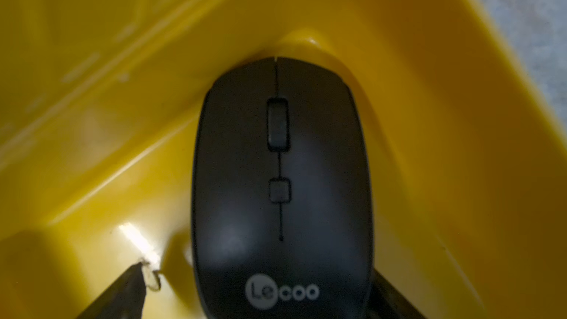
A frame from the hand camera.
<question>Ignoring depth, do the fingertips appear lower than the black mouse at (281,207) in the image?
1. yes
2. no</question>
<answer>1</answer>
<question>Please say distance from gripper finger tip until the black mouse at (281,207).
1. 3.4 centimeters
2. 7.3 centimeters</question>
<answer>1</answer>
